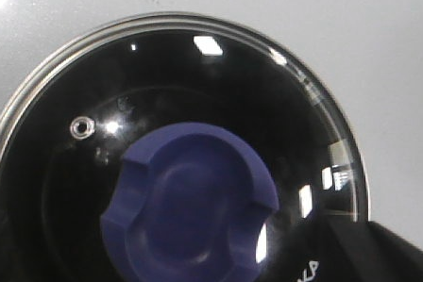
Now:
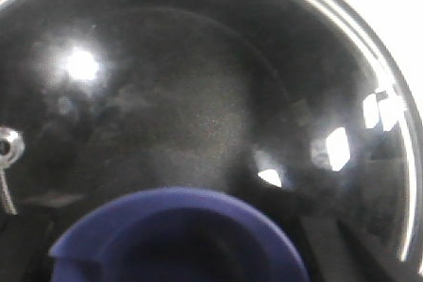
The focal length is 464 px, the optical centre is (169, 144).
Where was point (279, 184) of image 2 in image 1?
hidden
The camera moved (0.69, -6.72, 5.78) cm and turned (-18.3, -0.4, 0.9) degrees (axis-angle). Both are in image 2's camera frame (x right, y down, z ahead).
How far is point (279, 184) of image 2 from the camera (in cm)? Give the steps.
Same point in image 1: hidden, so can't triangulate
Estimated depth ~ 20.9 cm
